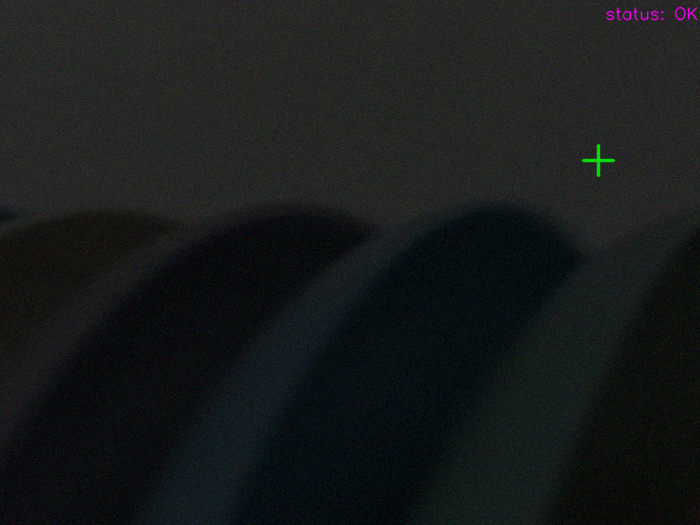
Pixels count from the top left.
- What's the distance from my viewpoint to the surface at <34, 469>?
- around 199 mm
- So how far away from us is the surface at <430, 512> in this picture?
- around 174 mm
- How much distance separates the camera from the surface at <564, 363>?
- around 177 mm
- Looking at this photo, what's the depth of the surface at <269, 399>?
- around 185 mm
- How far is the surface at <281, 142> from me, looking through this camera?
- around 409 mm
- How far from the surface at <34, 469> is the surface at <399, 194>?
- around 205 mm
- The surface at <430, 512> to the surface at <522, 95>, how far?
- around 223 mm
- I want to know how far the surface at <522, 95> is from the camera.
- around 381 mm
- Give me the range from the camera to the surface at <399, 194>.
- around 390 mm
